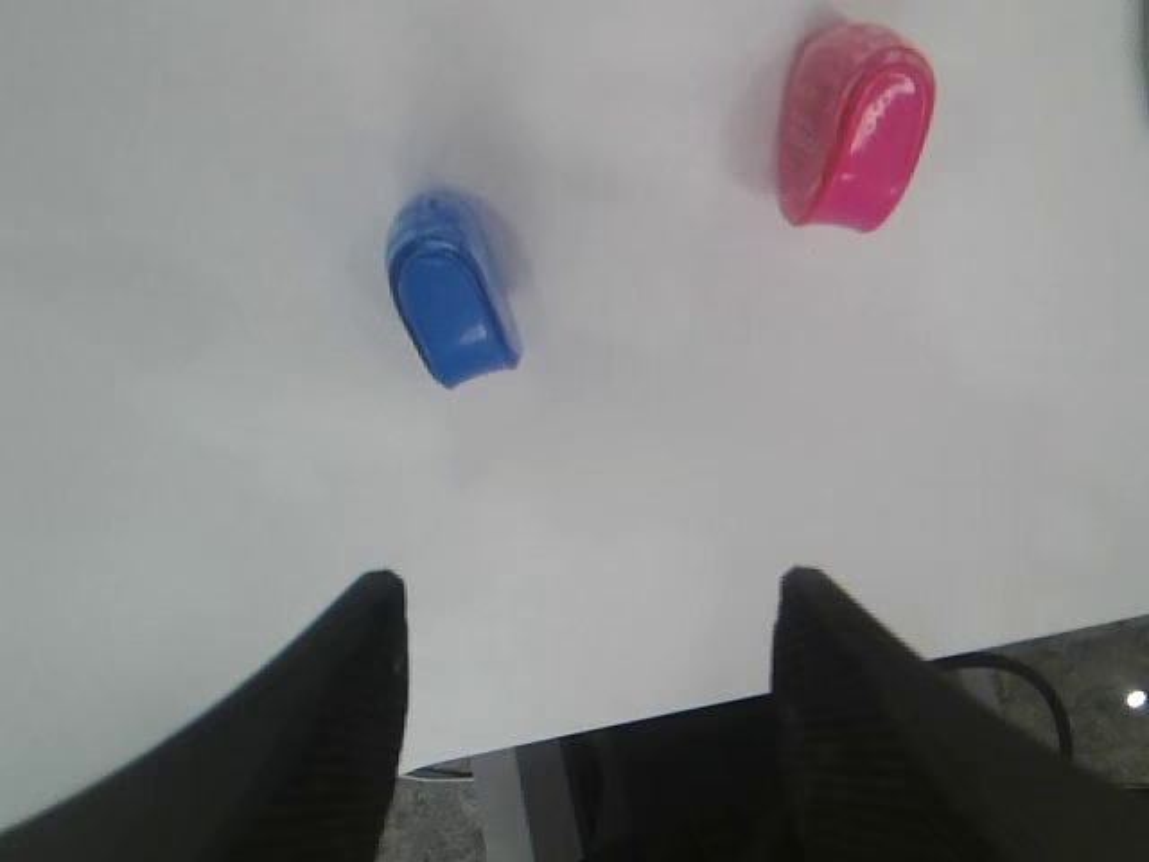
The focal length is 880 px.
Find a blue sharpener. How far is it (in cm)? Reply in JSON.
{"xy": [453, 306], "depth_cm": 17.4}
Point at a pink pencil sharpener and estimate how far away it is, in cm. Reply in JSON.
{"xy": [859, 88], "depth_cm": 16.6}
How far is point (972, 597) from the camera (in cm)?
26.4
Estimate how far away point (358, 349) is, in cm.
21.4
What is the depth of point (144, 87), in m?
0.185
